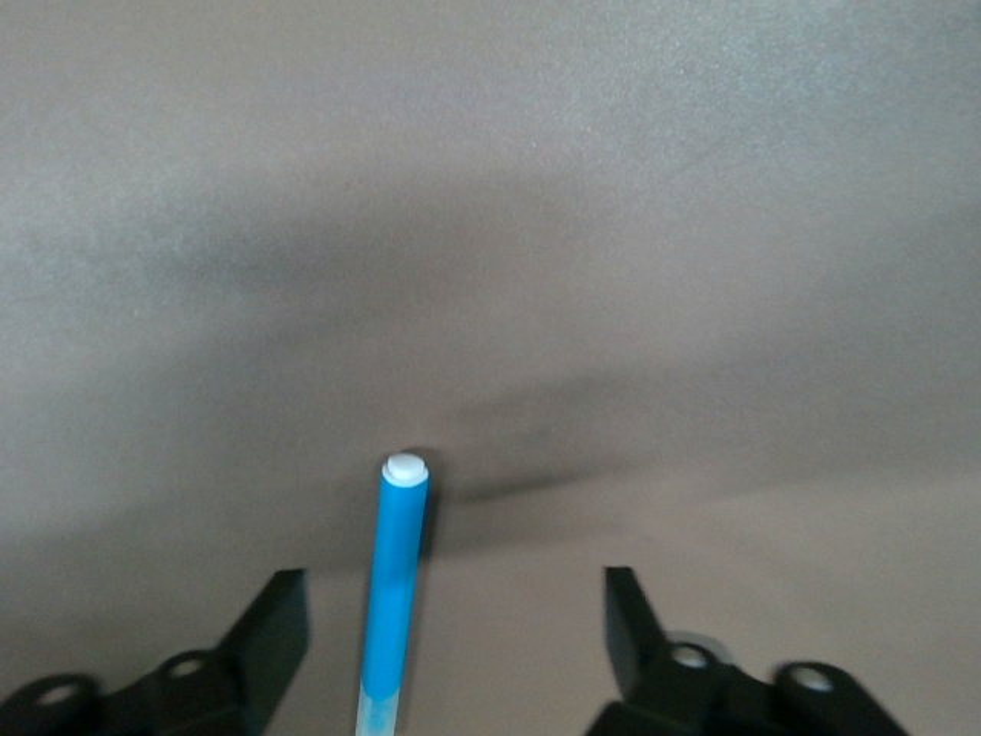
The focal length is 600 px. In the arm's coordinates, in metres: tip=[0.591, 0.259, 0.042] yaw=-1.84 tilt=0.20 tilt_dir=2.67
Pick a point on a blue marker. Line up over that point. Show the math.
Blue marker: pixel (403, 489)
Spot straight below the gripper: (467, 498)
Gap right in the image ≈ -0.020 m
Gap up in the image ≈ 0.011 m
Image right, in the arm's axes = (cos(yaw), sin(yaw)) = (cos(-1.84), sin(-1.84)) = (-0.266, -0.964)
Image up, in the arm's axes = (-sin(yaw), cos(yaw)) = (0.964, -0.266)
Move = gap right · image right + gap up · image up = -0.020 · (-0.266, -0.964) + 0.011 · (0.964, -0.266) = (0.016, 0.016) m
New position = tip + move = (0.591, 0.259) + (0.016, 0.016) = (0.607, 0.275) m
Distance to move = √(0.016² + 0.016²) = 0.023 m
Lined up already (within 0.02 m)? 0.023 ≥ 0.02, so no
